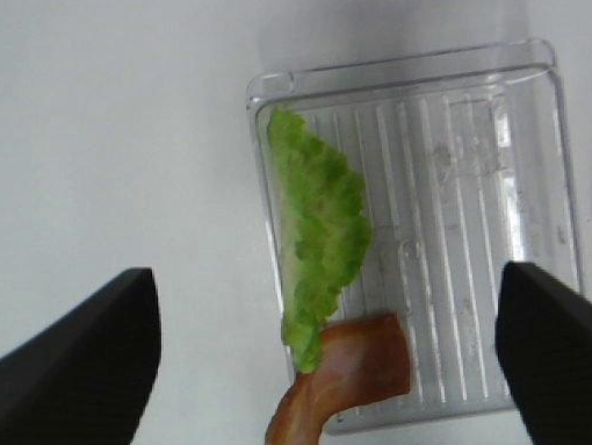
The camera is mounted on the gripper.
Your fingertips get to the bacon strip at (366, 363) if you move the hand 2.2 cm to the right, 13.1 cm down and 13.5 cm forward.
